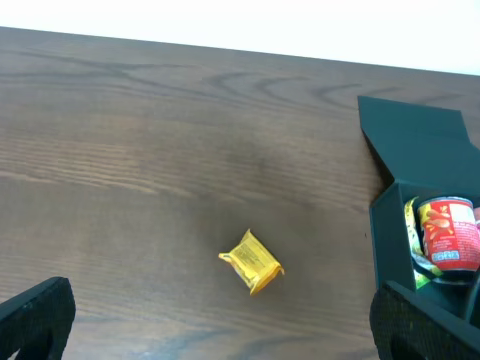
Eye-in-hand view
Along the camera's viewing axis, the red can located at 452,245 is 41.0 cm out.
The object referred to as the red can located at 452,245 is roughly 10.0 cm long.
